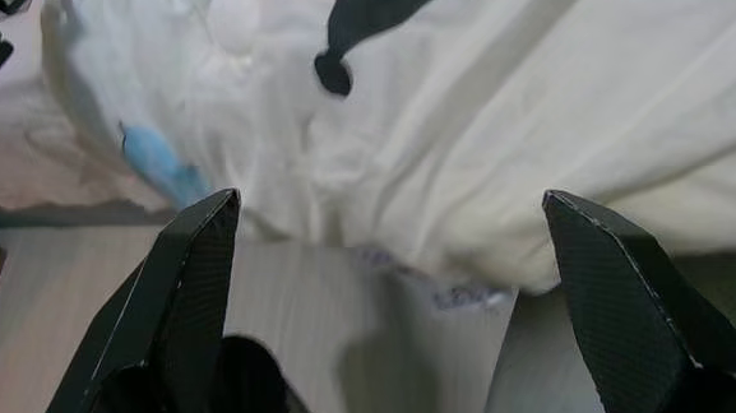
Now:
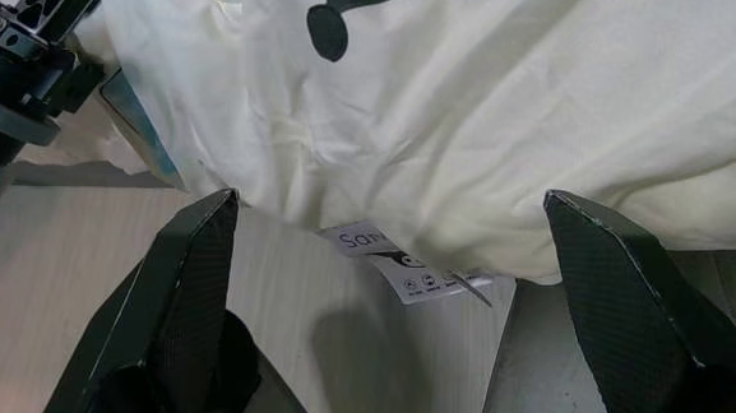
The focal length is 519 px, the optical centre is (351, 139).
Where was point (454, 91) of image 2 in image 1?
[443, 117]
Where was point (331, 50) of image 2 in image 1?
[332, 86]
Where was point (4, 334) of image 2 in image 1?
[31, 376]
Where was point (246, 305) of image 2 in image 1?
[268, 336]
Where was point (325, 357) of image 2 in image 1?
[348, 385]
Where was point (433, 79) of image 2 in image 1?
[423, 108]
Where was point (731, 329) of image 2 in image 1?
on the gripper
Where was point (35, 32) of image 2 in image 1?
moved
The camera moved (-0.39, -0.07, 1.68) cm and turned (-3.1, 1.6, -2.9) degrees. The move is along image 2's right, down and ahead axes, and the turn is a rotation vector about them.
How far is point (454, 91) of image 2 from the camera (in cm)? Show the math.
Same point in image 1: (443, 117)
Lens distortion: small
Corrected for the turn = (443, 117) rotated by (3.1, -1.6, 2.9) degrees = (430, 93)
Shift in x = 430 − 454 = -24 px
Pixels from centre = 430 − 351 = 79 px
Depth = (focal length × move right − pixels from centre × move ahead) / shift = (519 × (-0.39) − 79 × 1.68) / (-24) = (-202.41 − 132.72) / (-24) = -335.13 / (-24) = 14.0 cm
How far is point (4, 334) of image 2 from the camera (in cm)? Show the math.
Same point in image 1: (31, 376)
Lens distortion: small
Corrected for the turn = (31, 376) rotated by (3.1, -1.6, 2.9) degrees = (7, 330)
Shift in y = 330 − 334 = -4 px, too small to triangulate
Estimated depth ≈ 95.9 cm
